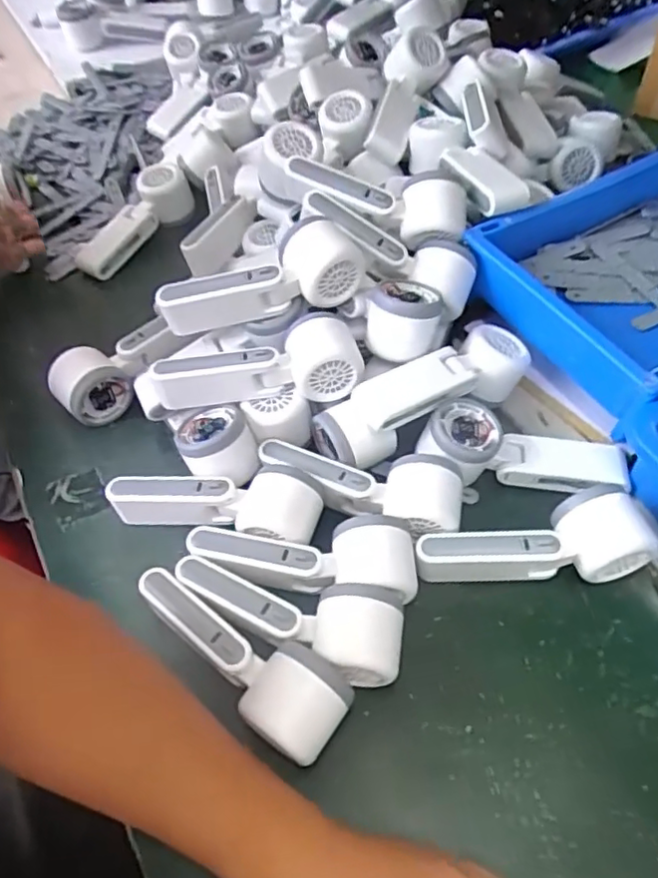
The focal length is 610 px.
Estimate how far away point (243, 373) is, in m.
0.49
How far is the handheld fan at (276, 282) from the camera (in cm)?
52.7
